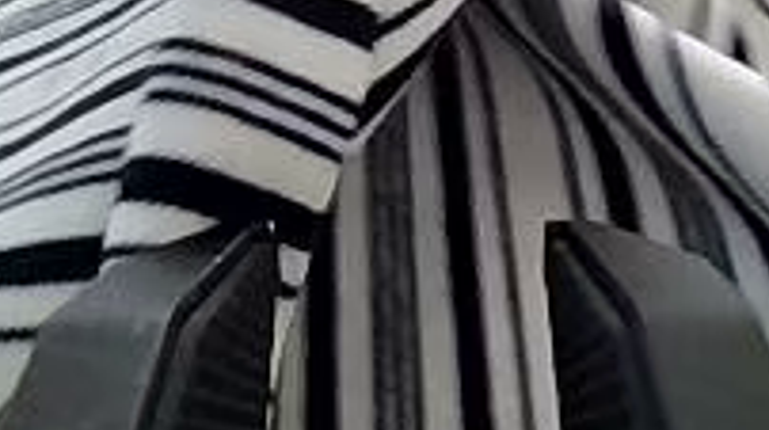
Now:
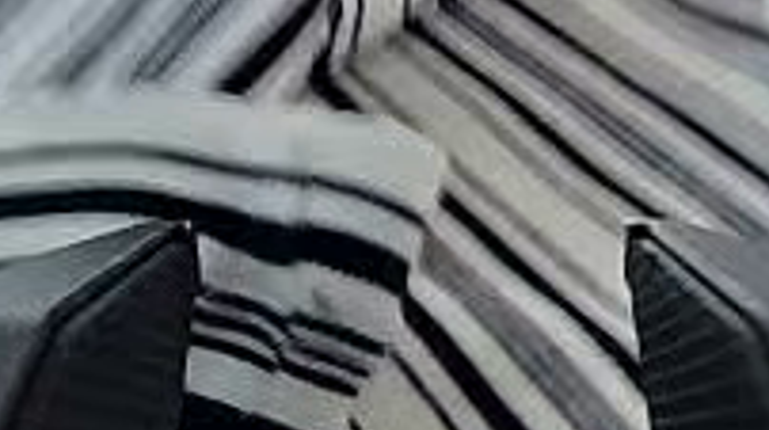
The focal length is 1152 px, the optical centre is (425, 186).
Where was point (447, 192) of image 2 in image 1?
out of view
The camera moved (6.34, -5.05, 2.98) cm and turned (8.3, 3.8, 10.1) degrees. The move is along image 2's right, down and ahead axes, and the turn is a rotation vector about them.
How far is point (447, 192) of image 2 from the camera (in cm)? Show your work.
Match in image 1: out of view, so can't triangulate
Estimated depth ≈ 16.5 cm
